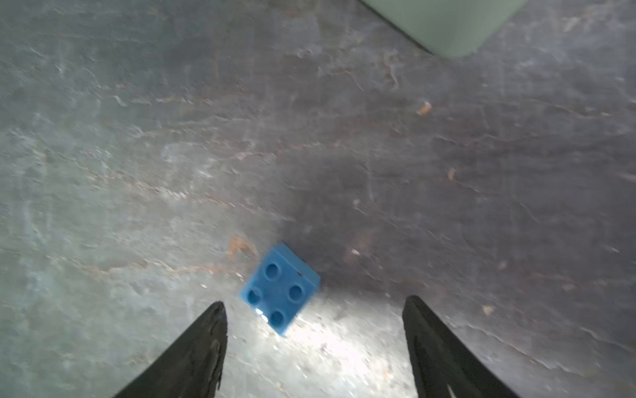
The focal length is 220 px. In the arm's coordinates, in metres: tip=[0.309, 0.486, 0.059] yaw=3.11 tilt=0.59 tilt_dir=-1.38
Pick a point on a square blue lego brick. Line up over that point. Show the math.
Square blue lego brick: at (280, 289)
Spot straight below the gripper: (324, 290)
Offset right in the picture ≈ -0.022 m
Offset up in the picture ≈ 0.004 m
Picture right, in the arm's axes = (cos(yaw), sin(yaw)) = (cos(3.11), sin(3.11)) = (-1.000, 0.032)
Picture up, in the arm's axes = (-sin(yaw), cos(yaw)) = (-0.032, -1.000)
Move = offset right × picture right + offset up × picture up = -0.022 × (-1.000, 0.032) + 0.004 × (-0.032, -1.000) = (0.022, -0.005) m
Goal = tip + move = (0.309, 0.486) + (0.022, -0.005) = (0.331, 0.481) m
Distance to move = √(0.022² + (-0.005)²) = 0.023 m
Lined up before moving (within 0.02 m)? 0.023 ≥ 0.02, so no
